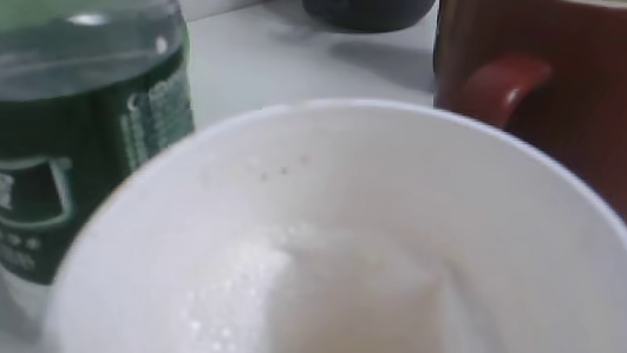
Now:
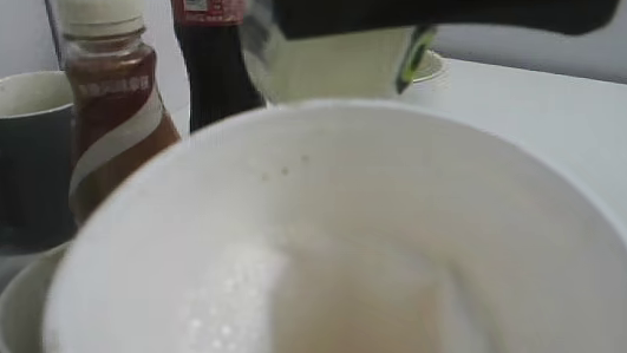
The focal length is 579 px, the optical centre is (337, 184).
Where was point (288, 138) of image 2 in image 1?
moved
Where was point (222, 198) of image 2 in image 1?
moved
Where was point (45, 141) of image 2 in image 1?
out of view
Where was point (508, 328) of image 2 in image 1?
moved
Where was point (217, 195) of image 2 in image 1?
moved
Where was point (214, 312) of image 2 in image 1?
moved
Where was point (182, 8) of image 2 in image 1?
out of view
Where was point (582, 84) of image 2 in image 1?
out of view
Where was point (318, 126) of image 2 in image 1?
moved
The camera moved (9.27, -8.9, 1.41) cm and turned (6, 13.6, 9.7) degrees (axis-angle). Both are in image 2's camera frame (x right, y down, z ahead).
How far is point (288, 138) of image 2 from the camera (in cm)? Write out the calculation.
Same point in image 1: it moved, so can't triangulate
Depth by eye ≈ 9.6 cm
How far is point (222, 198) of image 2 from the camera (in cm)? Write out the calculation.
Same point in image 1: it moved, so can't triangulate
Depth by eye ≈ 9.3 cm
